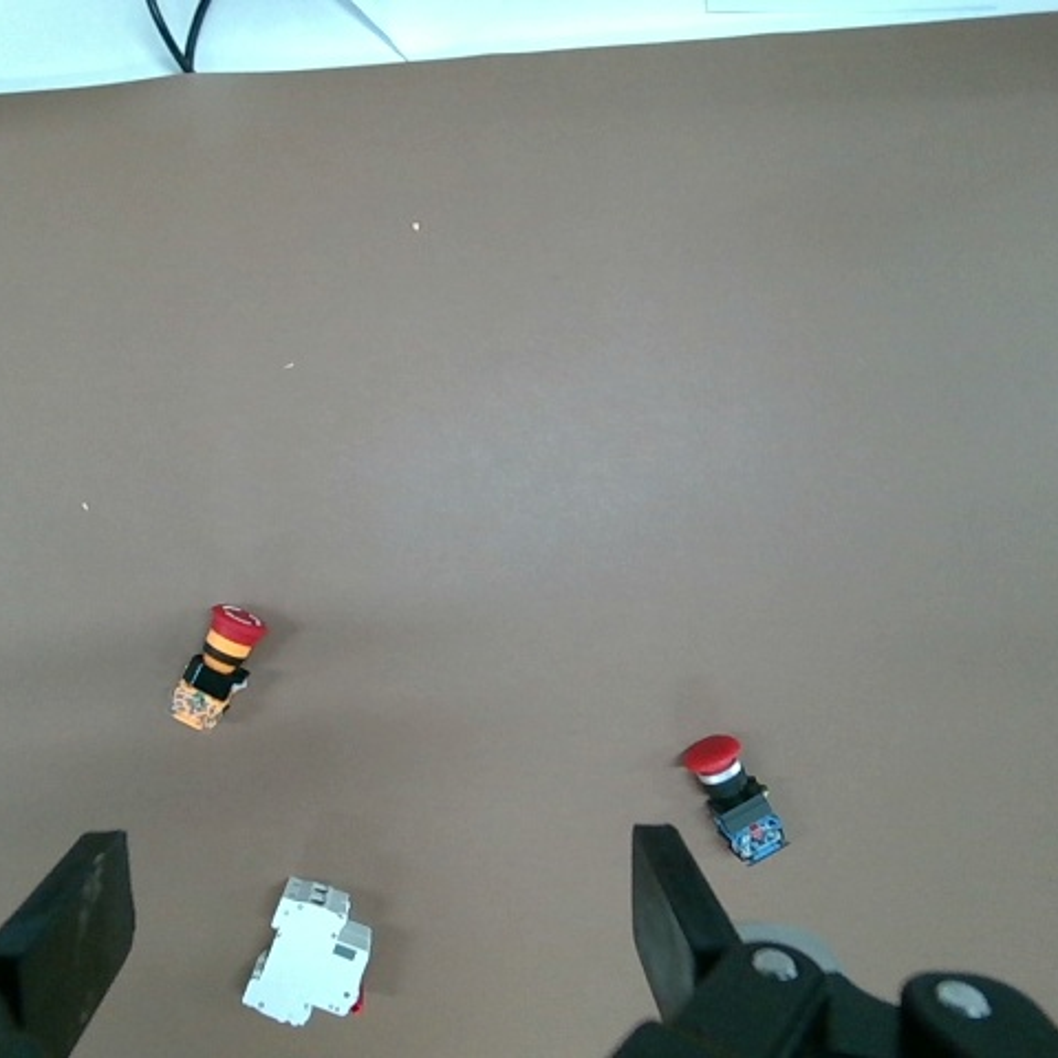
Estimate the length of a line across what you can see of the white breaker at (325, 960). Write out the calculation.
True span ≈ 6.2 cm
Edges: (272, 941), (363, 975)
Span in pixels = √((363 - 272)² + (975 - 941)²) = 97 px
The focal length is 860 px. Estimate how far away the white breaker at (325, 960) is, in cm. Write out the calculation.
Distance from the camera = focal length × true span / span in pixels = 860 × 6.2 / 97 = 55.0 cm
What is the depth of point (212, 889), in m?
0.57
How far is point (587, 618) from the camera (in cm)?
58.1
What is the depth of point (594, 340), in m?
0.58
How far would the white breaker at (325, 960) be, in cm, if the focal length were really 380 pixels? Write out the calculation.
Distance from the camera = focal length × true span / span in pixels = 380 × 6.2 / 97 = 24.3 cm
